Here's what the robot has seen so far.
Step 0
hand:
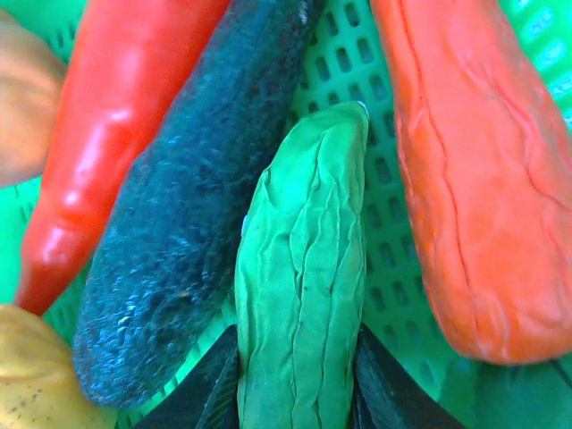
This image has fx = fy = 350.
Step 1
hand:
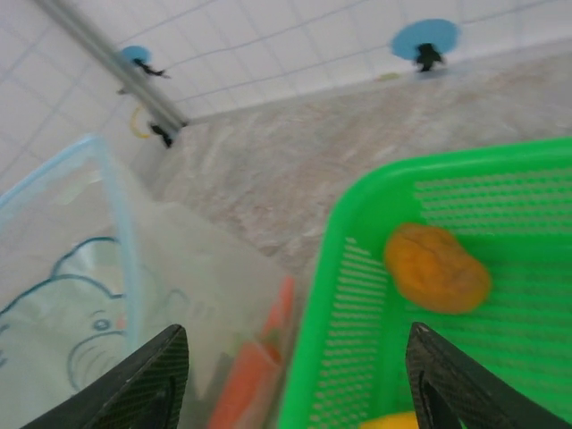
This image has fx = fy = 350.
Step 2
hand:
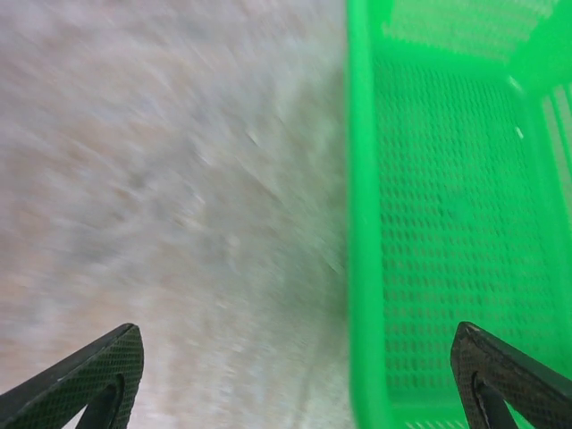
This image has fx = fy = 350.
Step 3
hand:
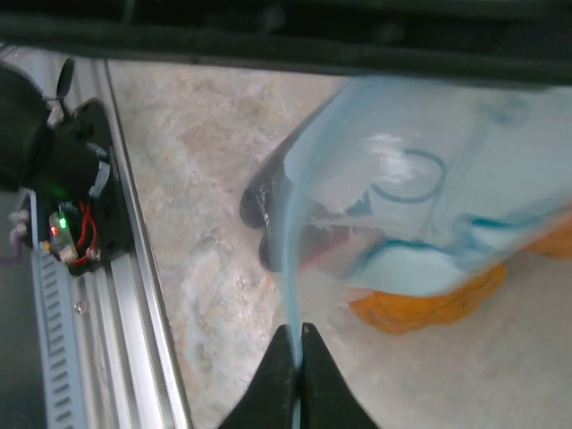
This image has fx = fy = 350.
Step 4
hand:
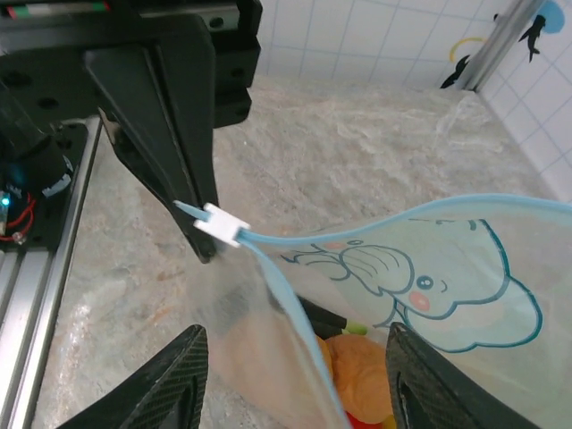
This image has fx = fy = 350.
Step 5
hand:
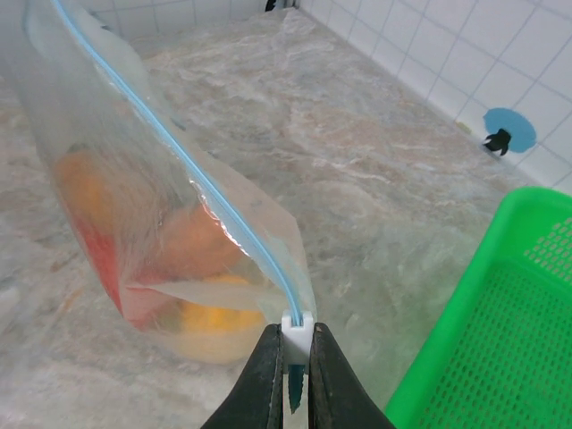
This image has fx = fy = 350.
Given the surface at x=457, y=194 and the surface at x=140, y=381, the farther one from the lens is the surface at x=457, y=194.
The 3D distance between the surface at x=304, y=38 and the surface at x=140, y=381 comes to 26.1 inches.
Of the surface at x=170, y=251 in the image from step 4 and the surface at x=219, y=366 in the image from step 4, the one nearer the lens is the surface at x=219, y=366 in the image from step 4.
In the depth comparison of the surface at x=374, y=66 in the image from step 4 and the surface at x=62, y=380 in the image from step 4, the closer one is the surface at x=62, y=380 in the image from step 4.
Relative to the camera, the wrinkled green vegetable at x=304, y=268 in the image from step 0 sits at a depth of 2.9 inches.
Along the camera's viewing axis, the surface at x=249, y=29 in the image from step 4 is 6.2 inches out.
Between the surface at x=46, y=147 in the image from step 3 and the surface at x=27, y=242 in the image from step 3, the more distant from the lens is the surface at x=27, y=242 in the image from step 3.
